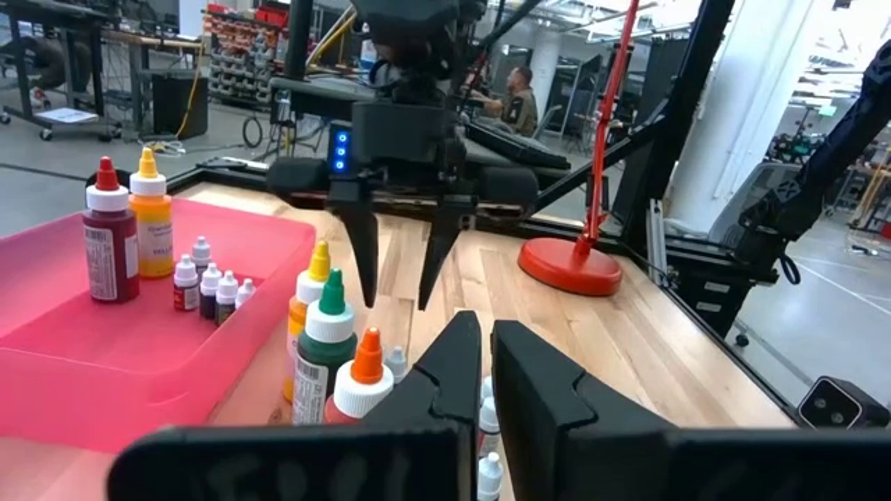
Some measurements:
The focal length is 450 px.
Question: In terms of the image's left and right, which way does the small bottle near (364, 384) go to reach the red bottle near (109, 220)?
Answer: left

Question: Measured against the yellow bottle near (149, 199), does the small bottle near (364, 384) sit left or right in the frame?
Answer: right

Question: to bring the yellow bottle near (149, 199) to the small bottle near (364, 384), closer to camera or farther from camera?
Answer: closer

Question: In the frame, which way do you look from the yellow bottle near (149, 199) to find the small bottle near (364, 384): down or up?
Answer: down

Question: Against the red bottle near (109, 220), is the small bottle near (364, 384) nearer to or farther from the camera? Reply closer or farther.
Answer: closer

Question: When the red bottle near (109, 220) is moved to the small bottle near (364, 384), is the motion up or down in the image?
Answer: down

